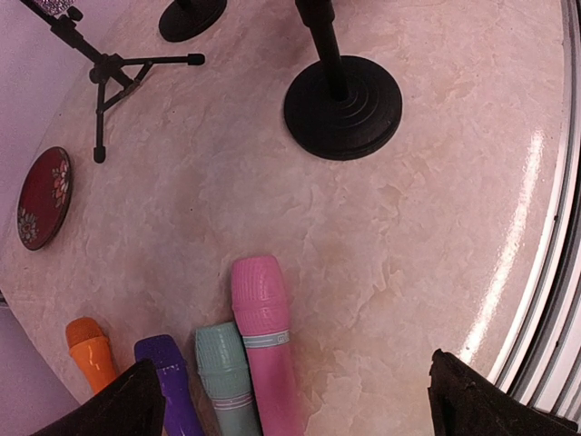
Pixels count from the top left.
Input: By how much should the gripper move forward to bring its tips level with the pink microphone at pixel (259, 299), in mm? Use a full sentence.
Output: The axial distance from the jaws to the pink microphone at pixel (259, 299) is 119 mm.
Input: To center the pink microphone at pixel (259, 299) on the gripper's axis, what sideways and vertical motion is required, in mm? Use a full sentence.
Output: The alignment correction needed for the pink microphone at pixel (259, 299) in the gripper's own frame is 24 mm to the left and 68 mm down.
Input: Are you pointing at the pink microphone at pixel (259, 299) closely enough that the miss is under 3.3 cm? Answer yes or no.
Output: No
